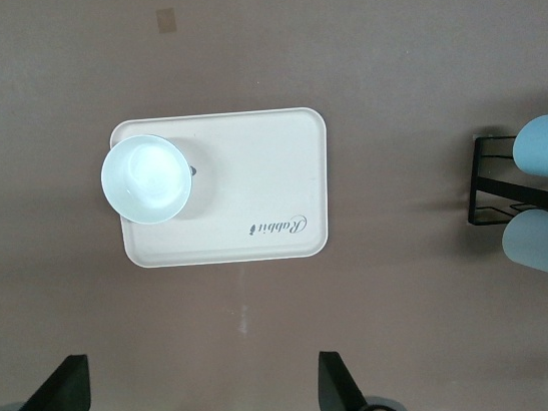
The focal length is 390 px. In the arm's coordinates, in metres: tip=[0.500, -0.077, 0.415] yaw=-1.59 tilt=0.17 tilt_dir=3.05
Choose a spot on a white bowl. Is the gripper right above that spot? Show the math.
White bowl: pixel (145, 176)
Spot straight below the gripper: (226, 182)
Error right in the picture ≈ -0.115 m
Error up in the picture ≈ 0.013 m
Picture right, in the arm's axes = (cos(yaw), sin(yaw)) = (cos(-1.59), sin(-1.59)) = (-0.019, -1.000)
Picture up, in the arm's axes = (-sin(yaw), cos(yaw)) = (1.000, -0.019)
Move = error right * picture right + error up * picture up = -0.115 * (-0.019, -1.000) + 0.013 * (1.000, -0.019) = (0.015, 0.115) m
Goal = tip + move = (0.500, -0.077) + (0.015, 0.115) = (0.515, 0.038) m
Length of the move = sqrt(0.015^2 + 0.115^2) = 0.116 m
Lined up (within 0.02 m)? 0.116 >= 0.02, so no
